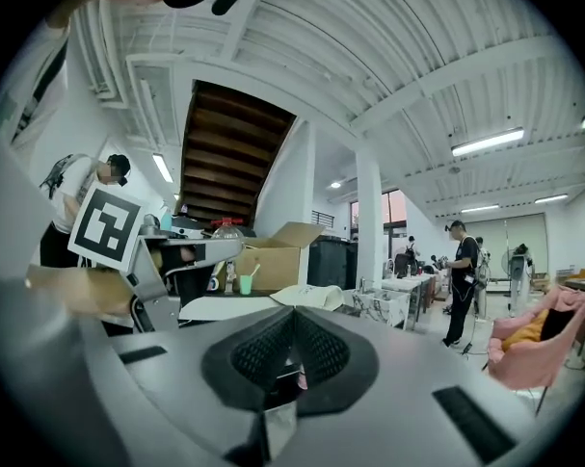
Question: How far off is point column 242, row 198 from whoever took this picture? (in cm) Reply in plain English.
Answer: Point column 242, row 198 appears at a camera distance of 237.3 cm.

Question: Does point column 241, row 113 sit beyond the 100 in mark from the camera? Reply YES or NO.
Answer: NO

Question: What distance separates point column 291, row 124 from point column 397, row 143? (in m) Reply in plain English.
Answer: The straight-line distance between point column 291, row 124 and point column 397, row 143 is 1.680 m.

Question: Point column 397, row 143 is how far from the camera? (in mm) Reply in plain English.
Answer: Relative to the camera, point column 397, row 143 sits at a depth of 1786 mm.

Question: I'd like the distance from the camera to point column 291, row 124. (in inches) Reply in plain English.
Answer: The distance from the camera to point column 291, row 124 is 62.8 in.

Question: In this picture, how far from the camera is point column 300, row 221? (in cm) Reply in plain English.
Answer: The camera is separated from point column 300, row 221 by 134.9 cm.

